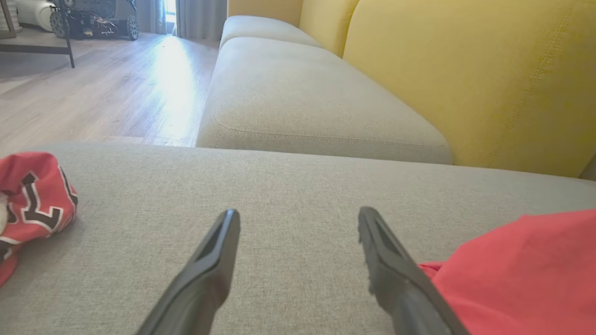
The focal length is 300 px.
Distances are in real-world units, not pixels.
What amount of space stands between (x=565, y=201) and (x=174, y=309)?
0.53m

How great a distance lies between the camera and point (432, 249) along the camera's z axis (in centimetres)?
27.0

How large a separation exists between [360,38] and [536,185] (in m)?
1.13

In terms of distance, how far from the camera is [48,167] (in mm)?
227

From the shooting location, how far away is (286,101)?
0.67 metres

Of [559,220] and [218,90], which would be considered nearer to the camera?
[559,220]

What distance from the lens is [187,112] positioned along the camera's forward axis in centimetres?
153.6

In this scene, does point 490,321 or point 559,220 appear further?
point 559,220

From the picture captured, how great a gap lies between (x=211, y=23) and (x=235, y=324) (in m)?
3.76

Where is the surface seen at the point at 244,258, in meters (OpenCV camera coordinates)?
(-0.042, 0.072, 0.232)

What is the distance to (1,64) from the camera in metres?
1.72

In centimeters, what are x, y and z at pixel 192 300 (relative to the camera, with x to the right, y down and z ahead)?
(-2.4, 3.1, 6.7)

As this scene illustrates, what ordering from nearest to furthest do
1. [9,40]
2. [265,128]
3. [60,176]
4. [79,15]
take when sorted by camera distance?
[60,176]
[265,128]
[9,40]
[79,15]

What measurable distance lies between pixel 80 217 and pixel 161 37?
135.32 inches

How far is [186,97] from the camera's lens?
1727mm

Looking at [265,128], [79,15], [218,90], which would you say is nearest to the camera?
[265,128]

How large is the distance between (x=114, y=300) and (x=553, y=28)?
2.567ft

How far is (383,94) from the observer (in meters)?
0.90

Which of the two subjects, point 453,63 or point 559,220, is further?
point 453,63

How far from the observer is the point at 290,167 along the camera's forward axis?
0.39 metres

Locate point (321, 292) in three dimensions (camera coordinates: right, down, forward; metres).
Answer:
(0.017, 0.091, 0.213)

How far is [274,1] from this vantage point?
263.1 cm

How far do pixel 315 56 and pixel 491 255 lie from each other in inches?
45.53
